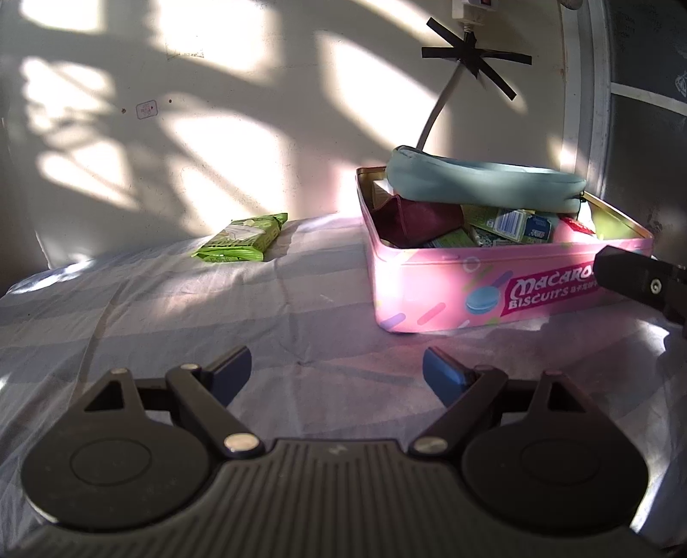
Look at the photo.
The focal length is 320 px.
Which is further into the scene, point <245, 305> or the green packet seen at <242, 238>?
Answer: The green packet seen at <242, 238>
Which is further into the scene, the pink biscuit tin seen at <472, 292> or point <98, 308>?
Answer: Point <98, 308>
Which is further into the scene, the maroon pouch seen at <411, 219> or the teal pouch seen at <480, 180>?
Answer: The maroon pouch
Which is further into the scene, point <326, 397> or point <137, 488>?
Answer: Point <326, 397>
